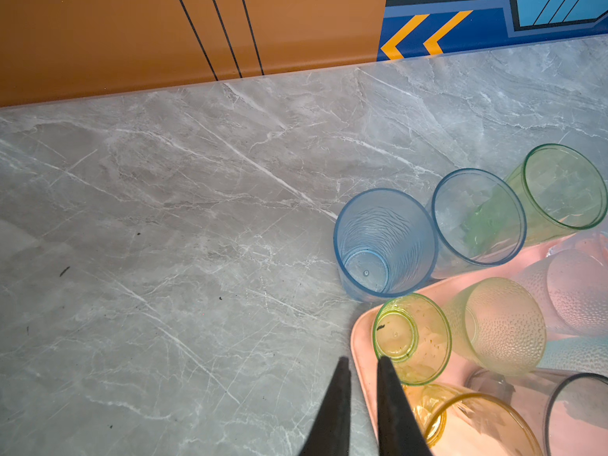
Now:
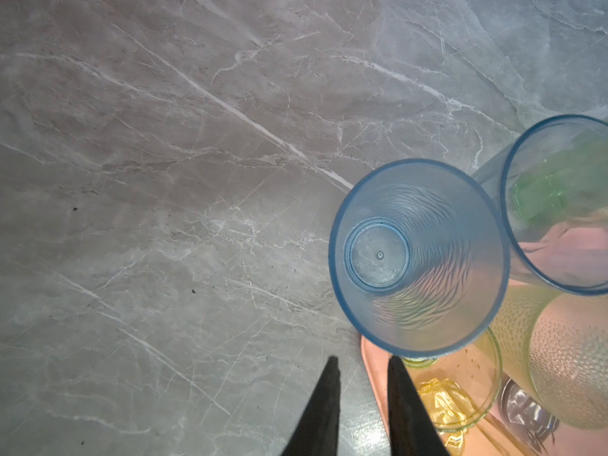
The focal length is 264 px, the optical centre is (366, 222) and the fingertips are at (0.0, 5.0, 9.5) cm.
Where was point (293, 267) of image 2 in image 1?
[299, 281]
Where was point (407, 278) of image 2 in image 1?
[388, 289]
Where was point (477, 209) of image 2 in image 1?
[421, 219]
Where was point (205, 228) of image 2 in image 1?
[234, 250]
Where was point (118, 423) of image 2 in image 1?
[144, 409]
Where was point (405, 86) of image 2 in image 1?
[384, 157]
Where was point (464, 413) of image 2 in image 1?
[428, 383]
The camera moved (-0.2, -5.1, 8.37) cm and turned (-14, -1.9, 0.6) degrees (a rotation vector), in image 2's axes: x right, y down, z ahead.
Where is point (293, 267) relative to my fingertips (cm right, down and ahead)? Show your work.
Match in image 1: (299, 281)
Lens distortion: small
Corrected for the turn = (299, 281) rotated by (14, 1.9, -0.6) degrees = (310, 216)
Shift in y = 216 - 267 = -51 px
Pixels from centre = 216 - 222 = -6 px
Depth = (focal length * move down - pixels from centre * move ahead) / shift = (264 * (-5.1) - (-6) * 8.37) / (-51) = (-1346.4 - (-50.22)) / (-51) = -1296.18 / (-51) = 25.4 cm
Right of the camera: about -7.0 cm
Down from the camera: about 4.1 cm
From the fingertips = (right, down, depth) - fingertips = (-7.0, 4.1, 25.4) - (0.0, 5.0, 9.5) = (-7.0, -0.9, 15.9) cm
Between the fingers? no
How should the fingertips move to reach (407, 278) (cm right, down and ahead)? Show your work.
Match in image 1: (388, 289)
Lens distortion: small
Corrected for the turn = (388, 289) rotated by (14, 1.9, -0.6) degrees = (396, 223)
Shift in y = 223 - 278 = -55 px
Pixels from centre = 223 - 222 = 1 px
Depth = (focal length * move down - pixels from centre * move ahead) / shift = (264 * (-5.1) - 1 * 8.37) / (-55) = (-1346.4 - 8.37) / (-55) = -1354.77 / (-55) = 24.6 cm
Right of the camera: about 3.9 cm
Down from the camera: about 4.9 cm
From the fingertips = (right, down, depth) - fingertips = (3.9, 4.9, 24.6) - (0.0, 5.0, 9.5) = (3.9, -0.1, 15.1) cm
Between the fingers? no
